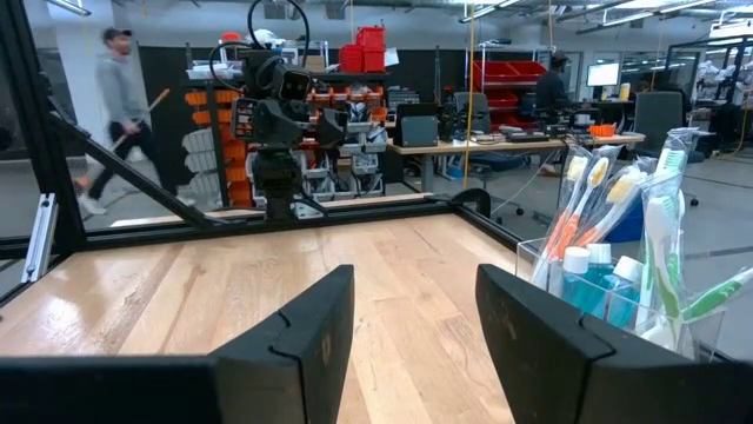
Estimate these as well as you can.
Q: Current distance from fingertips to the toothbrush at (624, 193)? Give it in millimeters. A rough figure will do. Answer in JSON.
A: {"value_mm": 336}
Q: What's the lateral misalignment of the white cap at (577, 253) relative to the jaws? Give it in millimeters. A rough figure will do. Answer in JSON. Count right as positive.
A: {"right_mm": 183}
